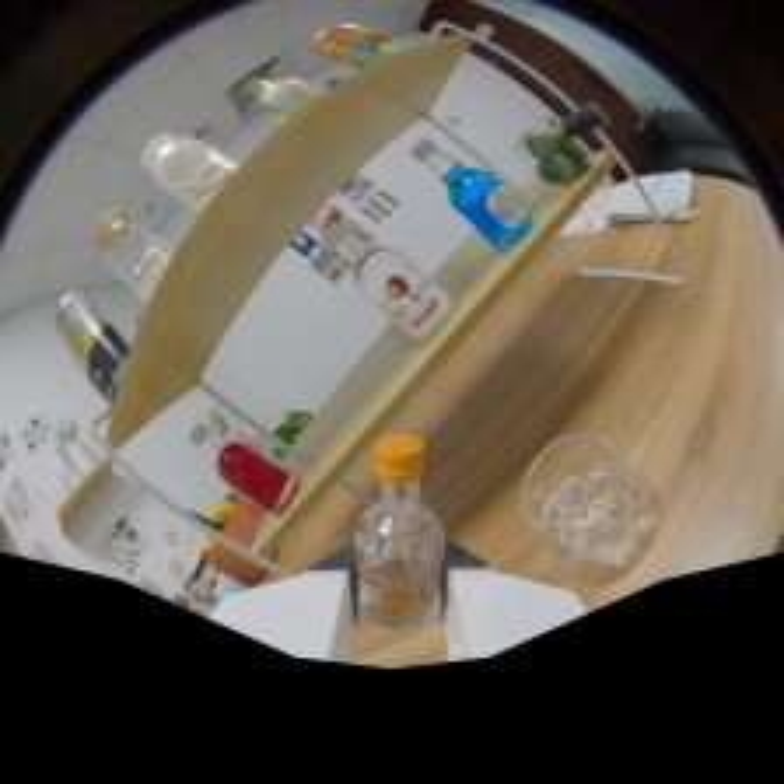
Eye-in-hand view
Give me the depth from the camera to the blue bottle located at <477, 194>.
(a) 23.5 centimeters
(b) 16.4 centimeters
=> (b) 16.4 centimeters
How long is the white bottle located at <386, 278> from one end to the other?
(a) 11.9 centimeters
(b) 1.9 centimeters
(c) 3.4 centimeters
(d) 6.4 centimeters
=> (d) 6.4 centimeters
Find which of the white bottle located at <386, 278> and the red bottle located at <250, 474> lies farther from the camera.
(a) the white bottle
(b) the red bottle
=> (b) the red bottle
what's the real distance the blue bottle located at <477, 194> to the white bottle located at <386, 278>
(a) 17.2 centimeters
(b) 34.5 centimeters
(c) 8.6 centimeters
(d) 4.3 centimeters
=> (c) 8.6 centimeters
